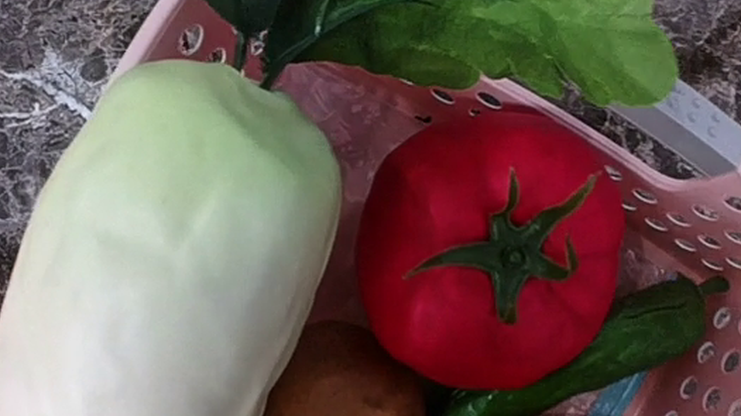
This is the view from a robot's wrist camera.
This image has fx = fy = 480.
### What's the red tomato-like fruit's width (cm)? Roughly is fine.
7 cm

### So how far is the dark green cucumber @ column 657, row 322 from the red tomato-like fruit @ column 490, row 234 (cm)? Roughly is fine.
7 cm

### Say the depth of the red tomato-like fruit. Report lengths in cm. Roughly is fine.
11 cm

